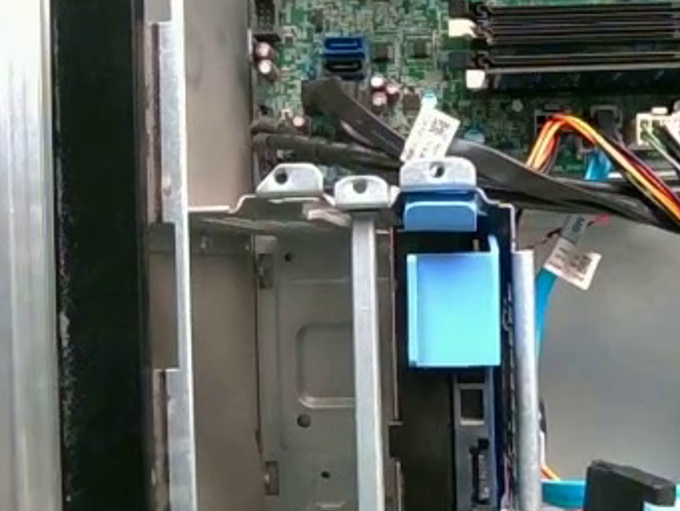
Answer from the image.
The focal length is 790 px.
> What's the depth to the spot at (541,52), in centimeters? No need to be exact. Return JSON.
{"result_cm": 31}
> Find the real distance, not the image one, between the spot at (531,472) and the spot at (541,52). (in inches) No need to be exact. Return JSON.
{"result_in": 7}
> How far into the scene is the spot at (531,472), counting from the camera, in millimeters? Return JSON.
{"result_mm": 187}
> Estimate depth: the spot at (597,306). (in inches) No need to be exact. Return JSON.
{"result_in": 13}
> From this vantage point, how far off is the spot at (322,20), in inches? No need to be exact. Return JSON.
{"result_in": 13}
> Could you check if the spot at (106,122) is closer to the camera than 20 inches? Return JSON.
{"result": true}
